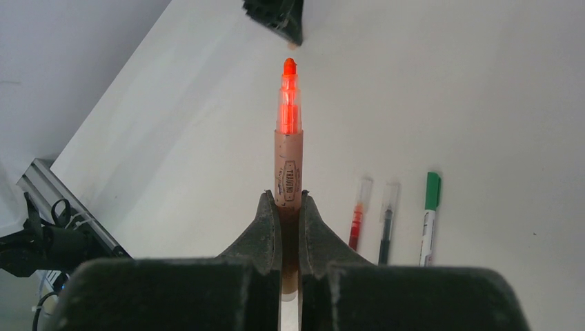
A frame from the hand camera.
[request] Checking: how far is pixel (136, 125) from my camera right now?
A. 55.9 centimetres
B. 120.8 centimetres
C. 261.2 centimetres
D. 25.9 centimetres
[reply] A.
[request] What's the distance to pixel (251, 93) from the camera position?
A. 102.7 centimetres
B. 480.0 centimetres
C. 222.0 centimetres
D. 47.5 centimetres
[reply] D.
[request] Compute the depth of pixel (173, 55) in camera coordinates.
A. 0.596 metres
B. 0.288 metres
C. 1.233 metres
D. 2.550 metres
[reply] A.
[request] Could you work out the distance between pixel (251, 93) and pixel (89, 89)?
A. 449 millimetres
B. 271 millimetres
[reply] A.
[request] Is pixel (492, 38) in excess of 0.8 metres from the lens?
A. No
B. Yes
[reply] A.
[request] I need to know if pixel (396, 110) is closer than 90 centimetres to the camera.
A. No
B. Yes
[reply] B.
